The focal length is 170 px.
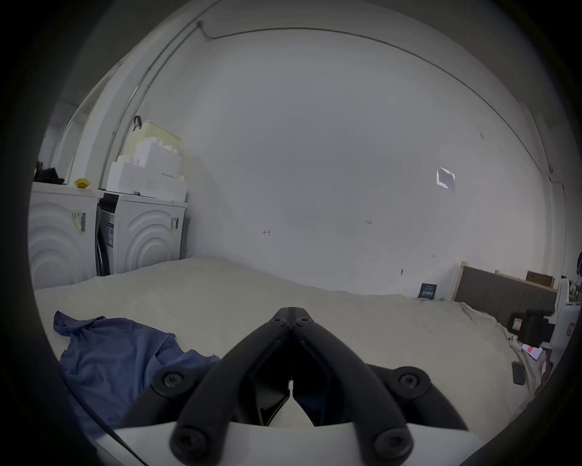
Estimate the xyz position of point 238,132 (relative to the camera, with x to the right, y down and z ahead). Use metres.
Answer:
(-0.400, -0.759, 1.110)

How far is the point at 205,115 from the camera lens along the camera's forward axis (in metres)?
1.133

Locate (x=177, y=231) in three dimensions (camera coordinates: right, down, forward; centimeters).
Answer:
(-76.8, -1.8, 99.9)

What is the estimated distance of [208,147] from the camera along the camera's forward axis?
1.138 metres

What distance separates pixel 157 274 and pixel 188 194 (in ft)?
2.545

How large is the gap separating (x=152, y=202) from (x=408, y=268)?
1.671 m

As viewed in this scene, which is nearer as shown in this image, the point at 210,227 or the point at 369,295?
the point at 369,295

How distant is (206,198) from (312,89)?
1184 mm

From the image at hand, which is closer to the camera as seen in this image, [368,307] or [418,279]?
[368,307]

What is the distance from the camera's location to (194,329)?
0.377 meters

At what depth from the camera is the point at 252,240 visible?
3.681 feet

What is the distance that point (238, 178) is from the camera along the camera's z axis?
44.09 inches

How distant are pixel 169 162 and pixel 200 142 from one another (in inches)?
16.67

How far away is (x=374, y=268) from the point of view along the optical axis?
1.054 m

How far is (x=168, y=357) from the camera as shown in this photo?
246 mm

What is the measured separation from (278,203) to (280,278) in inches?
19.00

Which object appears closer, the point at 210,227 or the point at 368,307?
the point at 368,307

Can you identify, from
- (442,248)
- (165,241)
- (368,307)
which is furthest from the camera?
(442,248)

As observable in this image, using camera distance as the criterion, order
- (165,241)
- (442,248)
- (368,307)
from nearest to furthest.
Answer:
(368,307) → (165,241) → (442,248)

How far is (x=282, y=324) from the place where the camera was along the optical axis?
86mm

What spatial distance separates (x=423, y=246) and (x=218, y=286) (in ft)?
4.387

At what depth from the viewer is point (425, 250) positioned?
1015mm

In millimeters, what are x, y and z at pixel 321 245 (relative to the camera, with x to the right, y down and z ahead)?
(191, 77, 1081)
